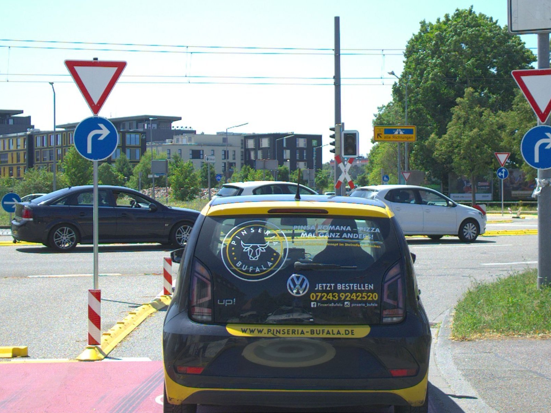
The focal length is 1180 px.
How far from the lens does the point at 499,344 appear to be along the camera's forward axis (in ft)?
38.4

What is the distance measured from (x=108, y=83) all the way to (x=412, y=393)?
1049 cm

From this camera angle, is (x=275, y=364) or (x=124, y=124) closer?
(x=275, y=364)

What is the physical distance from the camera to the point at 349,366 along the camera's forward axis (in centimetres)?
647

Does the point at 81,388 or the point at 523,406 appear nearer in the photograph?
the point at 523,406

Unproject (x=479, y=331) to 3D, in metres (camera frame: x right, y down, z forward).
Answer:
(2.14, 1.30, 12.38)

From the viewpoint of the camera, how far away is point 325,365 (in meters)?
6.45

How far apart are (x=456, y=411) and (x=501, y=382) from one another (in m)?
1.31

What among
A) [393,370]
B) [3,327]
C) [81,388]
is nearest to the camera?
[393,370]

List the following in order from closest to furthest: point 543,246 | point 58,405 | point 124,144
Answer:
point 58,405 → point 124,144 → point 543,246

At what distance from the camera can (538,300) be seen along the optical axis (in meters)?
14.4

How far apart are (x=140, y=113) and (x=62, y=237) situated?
407 inches

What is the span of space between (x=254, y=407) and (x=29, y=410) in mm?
2311

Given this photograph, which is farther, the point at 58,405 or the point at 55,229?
the point at 55,229

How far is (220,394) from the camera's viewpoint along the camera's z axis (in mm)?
6441

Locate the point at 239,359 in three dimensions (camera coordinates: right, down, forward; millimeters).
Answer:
(-199, 839, 6504)

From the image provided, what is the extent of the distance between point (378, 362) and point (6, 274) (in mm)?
14712

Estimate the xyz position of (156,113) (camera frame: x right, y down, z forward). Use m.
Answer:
(-1.62, -1.26, 16.10)

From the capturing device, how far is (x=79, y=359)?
34.6 ft

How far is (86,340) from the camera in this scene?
11671 millimetres

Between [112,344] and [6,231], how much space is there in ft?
49.6

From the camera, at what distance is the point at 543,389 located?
29.7ft

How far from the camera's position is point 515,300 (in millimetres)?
14186
